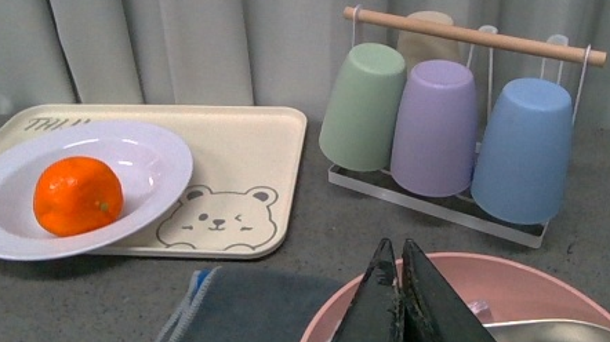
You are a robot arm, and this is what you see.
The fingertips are twenty-nine centimetres off the table.
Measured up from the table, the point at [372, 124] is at eleven centimetres.
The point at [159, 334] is zero centimetres above the table.
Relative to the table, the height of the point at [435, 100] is fifteen centimetres.
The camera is thirty-six centimetres above the table.
